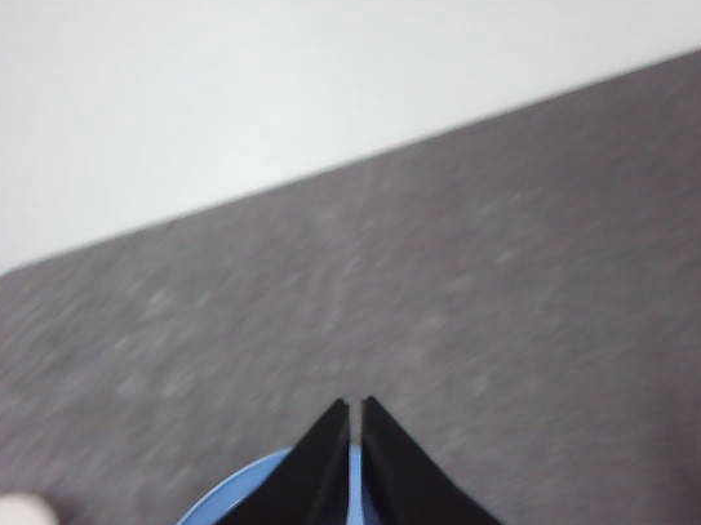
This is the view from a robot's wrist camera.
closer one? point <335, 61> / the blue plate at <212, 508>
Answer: blue plate at <212, 508>
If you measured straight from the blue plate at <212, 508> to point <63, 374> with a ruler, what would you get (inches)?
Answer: 12.9
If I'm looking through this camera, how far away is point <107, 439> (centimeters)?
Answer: 50.8
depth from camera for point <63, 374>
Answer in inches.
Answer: 24.5
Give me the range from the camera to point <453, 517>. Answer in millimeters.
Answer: 76
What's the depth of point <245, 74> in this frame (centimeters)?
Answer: 69.5
